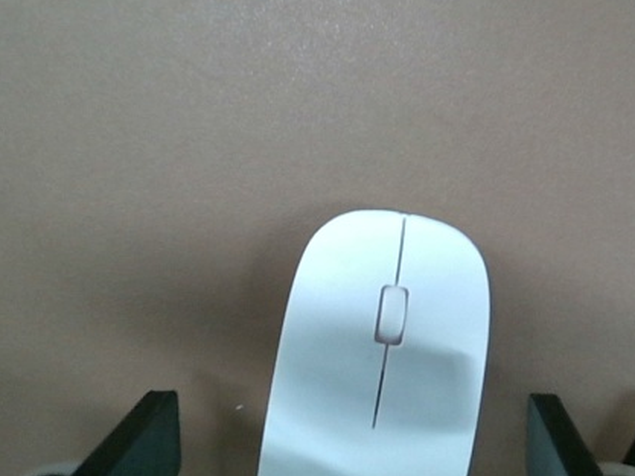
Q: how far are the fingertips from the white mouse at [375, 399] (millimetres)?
about 6 mm
